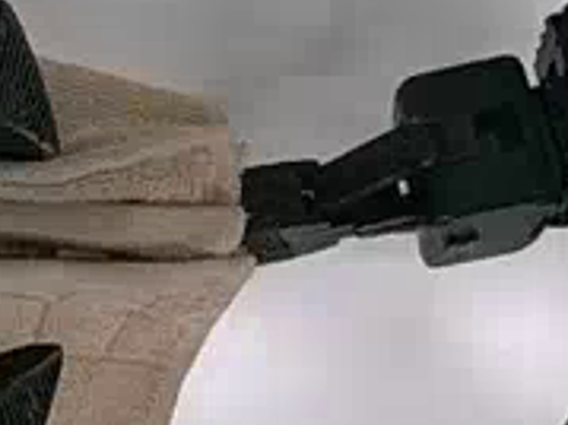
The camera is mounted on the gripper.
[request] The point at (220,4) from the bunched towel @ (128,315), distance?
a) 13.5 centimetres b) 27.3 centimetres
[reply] a
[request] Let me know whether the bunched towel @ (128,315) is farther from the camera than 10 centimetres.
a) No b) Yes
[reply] b
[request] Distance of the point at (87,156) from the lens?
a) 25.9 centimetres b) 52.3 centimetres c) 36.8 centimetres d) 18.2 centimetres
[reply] a
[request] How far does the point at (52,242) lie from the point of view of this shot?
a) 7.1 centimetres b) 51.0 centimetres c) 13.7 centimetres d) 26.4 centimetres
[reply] d
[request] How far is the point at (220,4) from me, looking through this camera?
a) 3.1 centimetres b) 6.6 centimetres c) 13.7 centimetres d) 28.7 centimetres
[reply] d
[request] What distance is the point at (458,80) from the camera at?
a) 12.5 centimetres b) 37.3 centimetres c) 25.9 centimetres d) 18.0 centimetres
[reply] c
